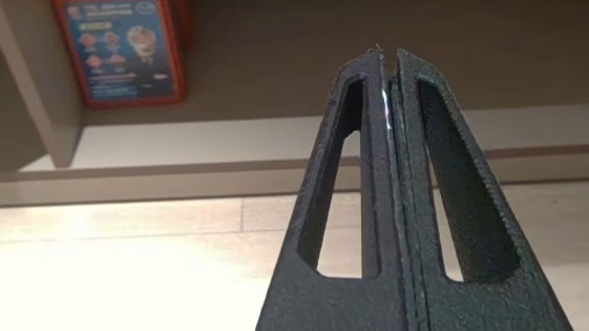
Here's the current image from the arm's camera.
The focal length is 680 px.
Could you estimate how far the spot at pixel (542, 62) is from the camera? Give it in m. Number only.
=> 0.955
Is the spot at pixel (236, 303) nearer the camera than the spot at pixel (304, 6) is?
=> Yes.
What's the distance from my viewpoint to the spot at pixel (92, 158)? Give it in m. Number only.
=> 0.886
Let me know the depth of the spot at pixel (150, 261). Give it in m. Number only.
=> 0.869
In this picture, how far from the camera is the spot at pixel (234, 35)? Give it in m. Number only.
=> 1.019
